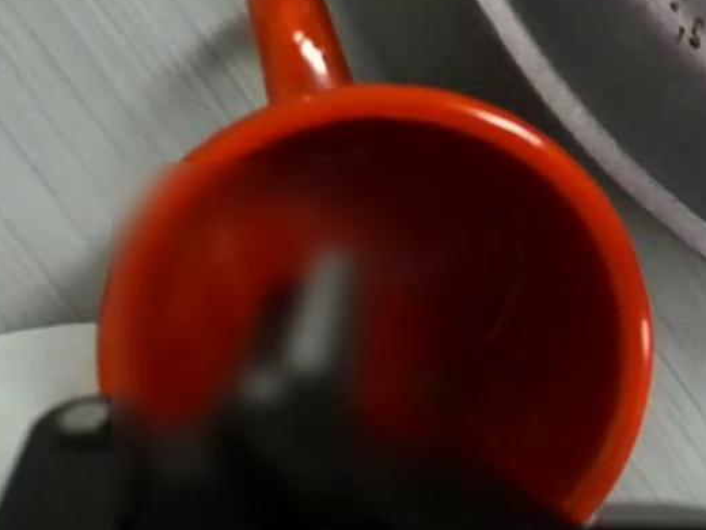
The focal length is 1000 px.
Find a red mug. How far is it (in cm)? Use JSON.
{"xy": [382, 170], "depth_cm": 20.0}
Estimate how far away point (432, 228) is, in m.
0.21
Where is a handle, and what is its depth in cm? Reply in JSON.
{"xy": [304, 64], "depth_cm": 16.2}
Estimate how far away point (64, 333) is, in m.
0.23
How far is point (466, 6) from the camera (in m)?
0.23
